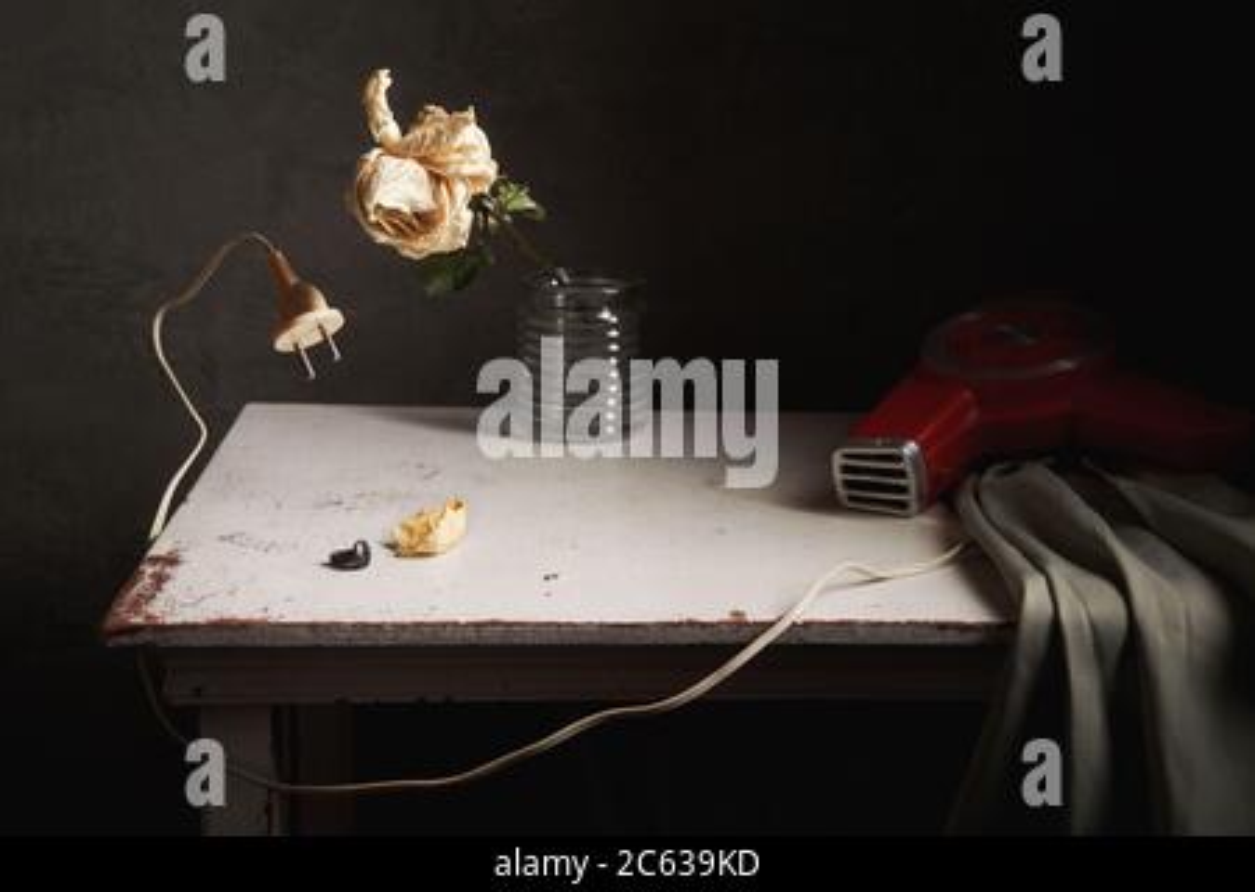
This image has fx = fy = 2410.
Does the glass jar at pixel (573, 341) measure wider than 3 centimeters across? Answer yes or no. yes
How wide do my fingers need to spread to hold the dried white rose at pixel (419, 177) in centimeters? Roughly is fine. 7 centimeters
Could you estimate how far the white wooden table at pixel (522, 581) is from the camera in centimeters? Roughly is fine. 120 centimeters
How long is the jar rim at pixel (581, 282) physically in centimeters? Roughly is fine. 7 centimeters
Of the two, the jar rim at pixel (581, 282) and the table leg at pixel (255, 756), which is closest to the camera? the table leg
